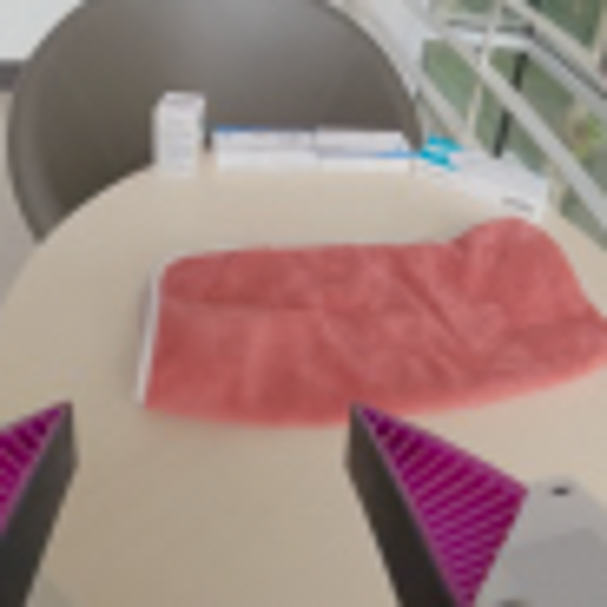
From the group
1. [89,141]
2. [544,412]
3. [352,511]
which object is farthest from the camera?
[89,141]

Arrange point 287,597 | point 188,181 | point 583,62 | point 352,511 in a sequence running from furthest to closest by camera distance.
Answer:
point 583,62, point 188,181, point 352,511, point 287,597

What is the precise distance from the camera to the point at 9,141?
0.90 m

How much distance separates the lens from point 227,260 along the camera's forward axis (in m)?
0.46

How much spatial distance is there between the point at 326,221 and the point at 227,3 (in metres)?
0.78

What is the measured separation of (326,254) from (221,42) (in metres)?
0.82

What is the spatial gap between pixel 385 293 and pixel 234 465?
0.594 feet

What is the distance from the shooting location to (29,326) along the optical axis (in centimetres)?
40.8

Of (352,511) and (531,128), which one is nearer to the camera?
(352,511)

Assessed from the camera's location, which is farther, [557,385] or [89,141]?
[89,141]

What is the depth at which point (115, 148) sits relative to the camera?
1071mm

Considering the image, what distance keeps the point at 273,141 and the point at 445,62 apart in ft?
7.47

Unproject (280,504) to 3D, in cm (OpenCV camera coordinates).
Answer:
(-1.1, 12.4, 34.0)

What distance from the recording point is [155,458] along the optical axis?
350 millimetres

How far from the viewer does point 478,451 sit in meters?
0.38

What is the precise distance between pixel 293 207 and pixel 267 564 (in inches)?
13.75

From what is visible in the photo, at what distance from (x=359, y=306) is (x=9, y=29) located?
7.814 feet

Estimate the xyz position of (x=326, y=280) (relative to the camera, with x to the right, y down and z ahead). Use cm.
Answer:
(1.8, -1.8, 45.3)

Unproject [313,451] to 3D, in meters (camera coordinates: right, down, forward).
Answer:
(0.009, 0.098, 0.371)

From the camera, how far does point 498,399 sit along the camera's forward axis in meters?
0.41

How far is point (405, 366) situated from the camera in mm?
404

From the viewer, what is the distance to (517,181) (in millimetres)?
606

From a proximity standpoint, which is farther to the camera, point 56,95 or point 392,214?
point 56,95
